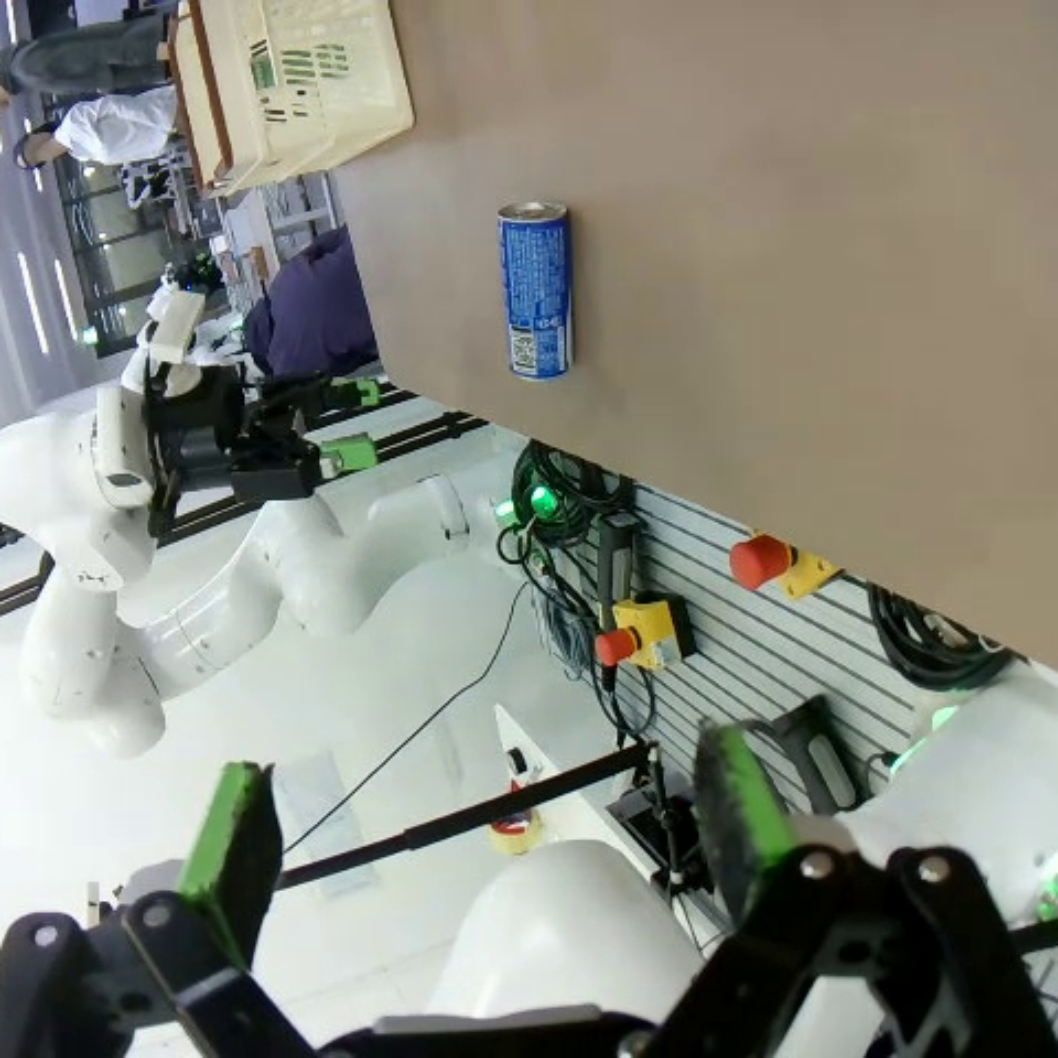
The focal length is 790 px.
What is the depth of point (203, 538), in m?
1.659
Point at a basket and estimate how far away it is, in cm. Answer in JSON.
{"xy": [292, 87], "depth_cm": 68.8}
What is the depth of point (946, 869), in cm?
9.1
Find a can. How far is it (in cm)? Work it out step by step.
Location: (536, 265)
Endpoints: (506, 293), (569, 289)
Span in pixels = √((569 − 506)² + (293 − 289)²) = 63 px
True span ≈ 4.9 cm
Distance from the camera = focal length × true span ÷ span in pixels = 790 × 4.9 ÷ 63 = 61.4 cm
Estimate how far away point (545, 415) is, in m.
0.732
